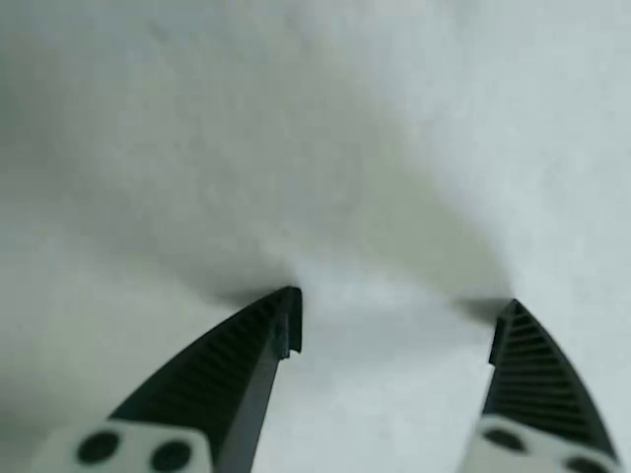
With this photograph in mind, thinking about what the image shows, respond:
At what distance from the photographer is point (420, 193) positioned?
105mm

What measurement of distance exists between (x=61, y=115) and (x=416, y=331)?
0.101 metres

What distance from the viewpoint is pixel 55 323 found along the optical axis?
4.76 inches

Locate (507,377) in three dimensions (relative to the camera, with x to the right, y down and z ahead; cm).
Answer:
(3.8, 2.9, 9.3)

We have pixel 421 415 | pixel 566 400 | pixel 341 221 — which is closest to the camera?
pixel 566 400

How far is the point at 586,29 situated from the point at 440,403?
0.101 meters

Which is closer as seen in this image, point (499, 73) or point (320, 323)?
point (499, 73)

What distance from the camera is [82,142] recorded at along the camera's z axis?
0.101m

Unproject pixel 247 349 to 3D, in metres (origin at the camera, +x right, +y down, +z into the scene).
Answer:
(-0.017, 0.025, 0.099)

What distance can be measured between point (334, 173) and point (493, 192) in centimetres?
3.8

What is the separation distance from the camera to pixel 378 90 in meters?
0.096

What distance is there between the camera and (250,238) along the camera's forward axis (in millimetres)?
110

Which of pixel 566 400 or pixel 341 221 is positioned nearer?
pixel 566 400

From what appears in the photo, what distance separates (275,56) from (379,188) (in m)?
0.037

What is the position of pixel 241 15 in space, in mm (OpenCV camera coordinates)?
(-17, -45, 90)

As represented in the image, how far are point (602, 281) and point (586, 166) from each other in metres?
0.032

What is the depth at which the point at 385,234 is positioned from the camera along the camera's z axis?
0.109 meters

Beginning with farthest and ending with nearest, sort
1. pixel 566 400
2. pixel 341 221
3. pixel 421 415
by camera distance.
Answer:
pixel 421 415 > pixel 341 221 > pixel 566 400

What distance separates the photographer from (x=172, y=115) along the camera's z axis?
0.323 ft

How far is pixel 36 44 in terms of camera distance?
0.093 m

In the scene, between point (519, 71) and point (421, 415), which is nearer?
point (519, 71)

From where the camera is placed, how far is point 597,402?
130 millimetres

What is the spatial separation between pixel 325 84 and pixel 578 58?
5.3cm
